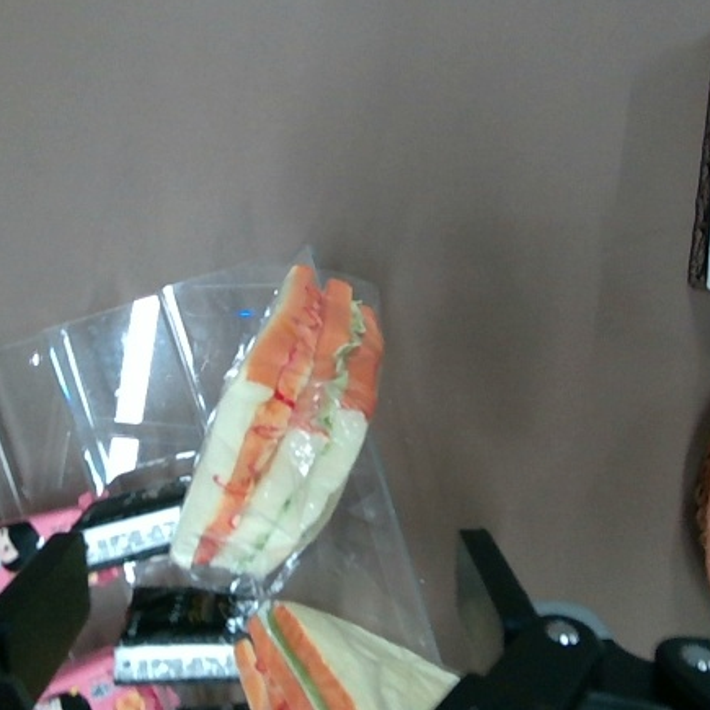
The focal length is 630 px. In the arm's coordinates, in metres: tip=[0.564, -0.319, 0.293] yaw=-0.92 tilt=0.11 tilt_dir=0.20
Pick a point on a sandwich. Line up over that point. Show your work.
Sandwich: pixel (286, 426)
Where the gripper would land: (281, 467)
Error right in the image: about 0.002 m
Error up in the image: about 0.017 m
Image right, in the arm's axes = (cos(yaw), sin(yaw)) = (cos(-0.92), sin(-0.92)) = (0.606, -0.796)
Image up, in the arm's axes = (-sin(yaw), cos(yaw)) = (0.796, 0.606)
Move = error right * image right + error up * image up = 0.002 * (0.606, -0.796) + 0.017 * (0.796, 0.606) = (0.015, 0.009) m
Target = tip + move = (0.564, -0.319) + (0.015, 0.009) = (0.579, -0.310) m
Distance to move = sqrt(0.015^2 + 0.009^2) = 0.017 m
Lined up before the move (within 0.02 m)? 0.017 < 0.02, so yes
